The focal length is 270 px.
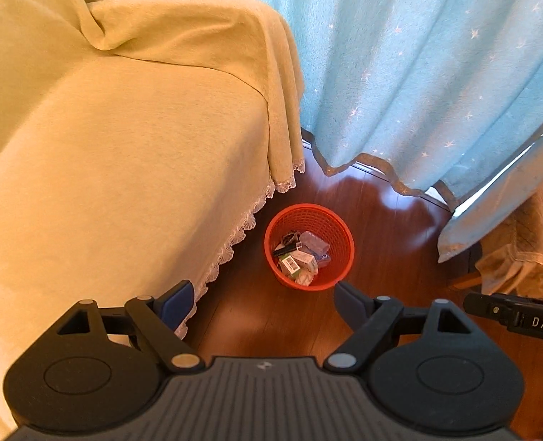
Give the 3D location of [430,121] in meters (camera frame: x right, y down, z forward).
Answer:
(0.445, -0.276, 0.609)

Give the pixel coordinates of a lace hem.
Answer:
(225, 253)

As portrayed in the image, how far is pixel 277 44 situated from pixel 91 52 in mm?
537

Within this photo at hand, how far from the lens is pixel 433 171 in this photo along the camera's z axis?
70.2 cm

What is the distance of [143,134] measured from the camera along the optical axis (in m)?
0.40

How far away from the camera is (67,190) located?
336 mm

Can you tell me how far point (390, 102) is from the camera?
582 millimetres

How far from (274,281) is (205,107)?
48.3 centimetres

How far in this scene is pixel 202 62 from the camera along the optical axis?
499mm

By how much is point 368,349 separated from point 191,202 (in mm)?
354

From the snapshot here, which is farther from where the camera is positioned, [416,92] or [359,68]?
[416,92]

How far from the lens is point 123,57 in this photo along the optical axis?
518 millimetres

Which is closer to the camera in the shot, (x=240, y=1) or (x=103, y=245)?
(x=103, y=245)

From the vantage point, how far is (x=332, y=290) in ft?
2.39

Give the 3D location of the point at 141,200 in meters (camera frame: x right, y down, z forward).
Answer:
(-0.189, -0.029, 0.354)

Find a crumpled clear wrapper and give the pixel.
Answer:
(314,243)

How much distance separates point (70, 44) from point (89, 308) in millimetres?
761

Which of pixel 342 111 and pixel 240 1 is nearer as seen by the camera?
pixel 240 1

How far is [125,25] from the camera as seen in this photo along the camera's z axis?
431mm

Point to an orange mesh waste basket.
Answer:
(338, 226)
